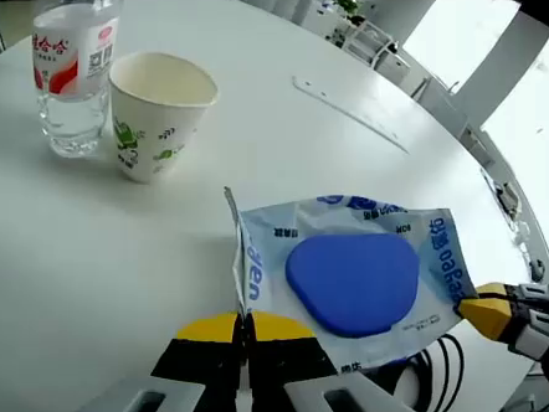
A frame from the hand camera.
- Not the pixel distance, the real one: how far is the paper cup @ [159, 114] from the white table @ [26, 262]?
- about 0.129 m
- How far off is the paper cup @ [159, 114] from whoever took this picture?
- about 0.131 m
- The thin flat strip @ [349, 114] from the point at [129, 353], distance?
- about 0.479 m
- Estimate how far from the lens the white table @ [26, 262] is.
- about 0.106 m
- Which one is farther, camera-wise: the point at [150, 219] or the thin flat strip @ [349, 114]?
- the thin flat strip @ [349, 114]
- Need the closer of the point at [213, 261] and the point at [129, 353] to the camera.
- the point at [129, 353]
